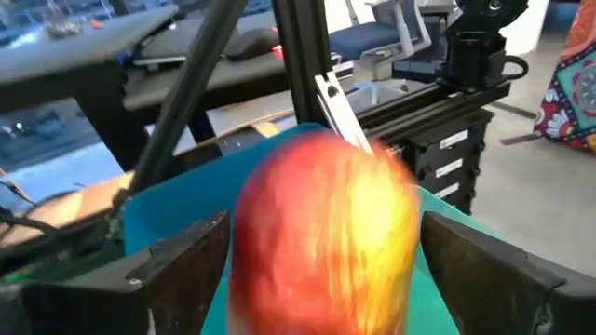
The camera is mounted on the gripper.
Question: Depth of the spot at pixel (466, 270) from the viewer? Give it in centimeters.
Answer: about 8.2cm

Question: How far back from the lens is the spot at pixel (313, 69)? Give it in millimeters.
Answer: about 278mm

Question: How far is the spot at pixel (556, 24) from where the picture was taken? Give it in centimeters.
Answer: about 278.1cm

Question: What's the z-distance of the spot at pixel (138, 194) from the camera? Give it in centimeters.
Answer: about 26.1cm

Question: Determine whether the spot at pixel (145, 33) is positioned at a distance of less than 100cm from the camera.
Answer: yes

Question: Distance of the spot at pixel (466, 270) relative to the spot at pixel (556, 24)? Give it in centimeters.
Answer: about 383.0cm

